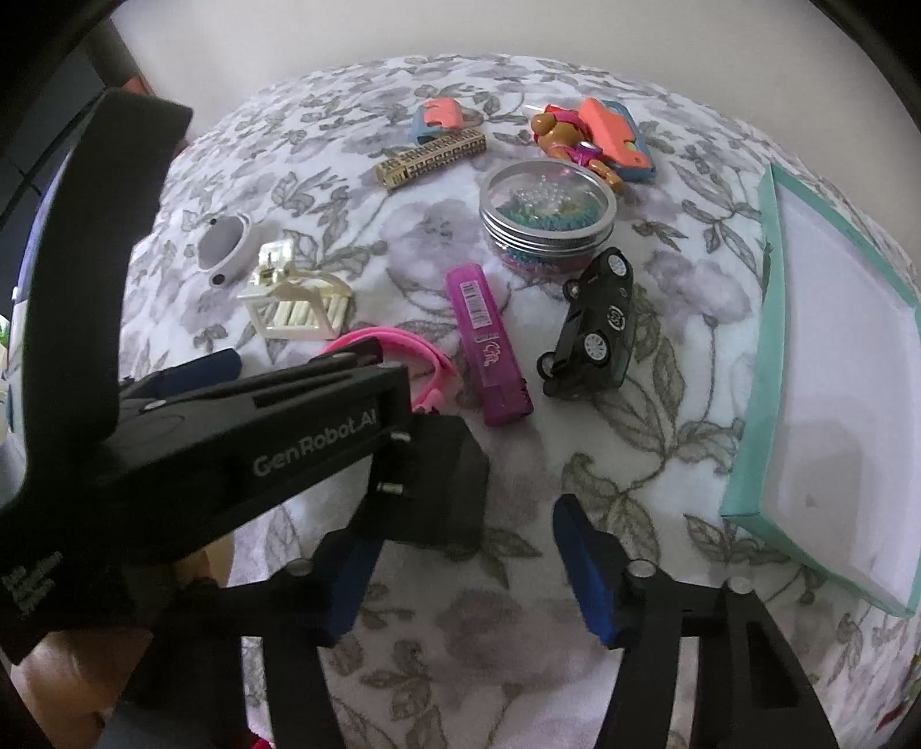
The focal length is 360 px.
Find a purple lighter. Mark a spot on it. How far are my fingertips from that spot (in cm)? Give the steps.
Where the fingertips would meet: at (469, 503), depth ≈ 12.9 cm
Purple lighter: at (490, 345), depth ≈ 14.8 cm
Forward = object depth - fingertip depth = 14.8 - 12.9 = 1.9 cm
Right of the fingertips ≈ 0.9 cm
Down from the fingertips ≈ -6.1 cm
Total distance = √(forward² + right² + down²) = √(1.9² + 0.9² + (-6.1)²) = 6.5 cm
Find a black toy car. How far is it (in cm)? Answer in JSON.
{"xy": [598, 322], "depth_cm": 12.5}
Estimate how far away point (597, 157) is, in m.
0.171
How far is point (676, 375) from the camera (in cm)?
14.5
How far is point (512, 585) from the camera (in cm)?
12.6
